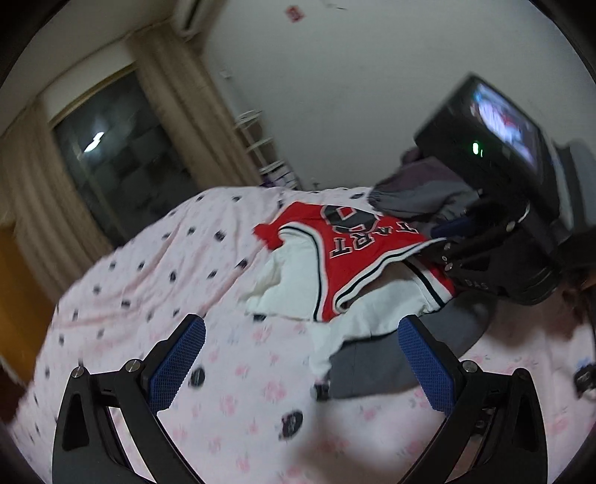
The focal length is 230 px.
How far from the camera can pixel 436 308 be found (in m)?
0.175

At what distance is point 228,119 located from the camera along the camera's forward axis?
1.605 metres

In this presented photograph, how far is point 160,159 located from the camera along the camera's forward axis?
1.528 m

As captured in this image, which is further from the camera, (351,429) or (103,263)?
(103,263)

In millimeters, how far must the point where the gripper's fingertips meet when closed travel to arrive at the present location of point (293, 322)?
151

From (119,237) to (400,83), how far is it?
2.142 meters

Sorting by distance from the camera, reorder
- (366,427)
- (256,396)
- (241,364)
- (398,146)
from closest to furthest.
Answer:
(366,427) < (256,396) < (241,364) < (398,146)

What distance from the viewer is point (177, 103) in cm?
139.9

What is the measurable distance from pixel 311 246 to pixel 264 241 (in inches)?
7.31

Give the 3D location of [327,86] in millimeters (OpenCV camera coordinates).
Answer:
(166, -944, 1052)

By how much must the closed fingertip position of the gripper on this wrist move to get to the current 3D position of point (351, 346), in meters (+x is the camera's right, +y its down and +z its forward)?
(0.045, 0.046, 0.050)

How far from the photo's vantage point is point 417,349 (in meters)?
0.086

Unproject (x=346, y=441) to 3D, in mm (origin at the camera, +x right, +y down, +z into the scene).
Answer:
(37, 147, 129)

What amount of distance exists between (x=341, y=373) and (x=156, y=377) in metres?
0.138

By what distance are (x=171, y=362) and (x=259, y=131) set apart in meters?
1.960

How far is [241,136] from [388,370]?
6.321 ft

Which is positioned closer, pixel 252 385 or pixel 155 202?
pixel 252 385

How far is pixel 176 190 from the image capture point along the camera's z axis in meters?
1.671

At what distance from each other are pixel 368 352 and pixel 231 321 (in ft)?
0.758

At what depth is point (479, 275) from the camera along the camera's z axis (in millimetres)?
99

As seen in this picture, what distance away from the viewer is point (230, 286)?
436mm

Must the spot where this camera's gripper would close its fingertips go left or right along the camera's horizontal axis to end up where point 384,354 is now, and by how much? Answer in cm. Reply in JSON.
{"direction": "right", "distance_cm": 6.9}

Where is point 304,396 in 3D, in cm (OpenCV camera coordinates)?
(0.5, 13.4, 18.1)

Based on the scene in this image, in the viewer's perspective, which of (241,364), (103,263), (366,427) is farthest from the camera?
(103,263)

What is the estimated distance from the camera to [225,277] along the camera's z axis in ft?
1.494

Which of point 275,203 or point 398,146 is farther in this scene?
point 398,146

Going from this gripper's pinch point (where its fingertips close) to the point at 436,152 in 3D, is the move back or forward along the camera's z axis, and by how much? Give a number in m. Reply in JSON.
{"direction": "back", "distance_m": 0.054}
